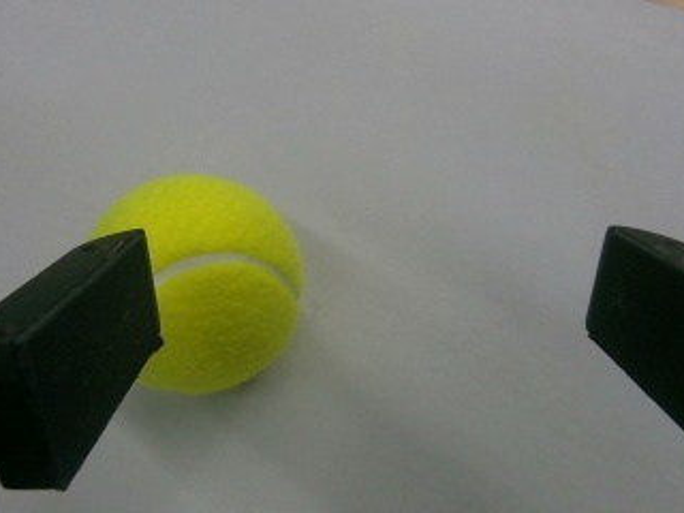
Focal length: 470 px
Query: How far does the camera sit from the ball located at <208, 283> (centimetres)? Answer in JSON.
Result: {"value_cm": 11.5}
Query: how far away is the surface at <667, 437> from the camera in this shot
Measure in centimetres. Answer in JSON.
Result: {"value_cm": 14.9}
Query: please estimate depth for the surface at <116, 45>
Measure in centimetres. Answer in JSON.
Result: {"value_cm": 28.3}
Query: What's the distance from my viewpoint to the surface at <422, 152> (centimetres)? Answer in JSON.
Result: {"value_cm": 22.6}
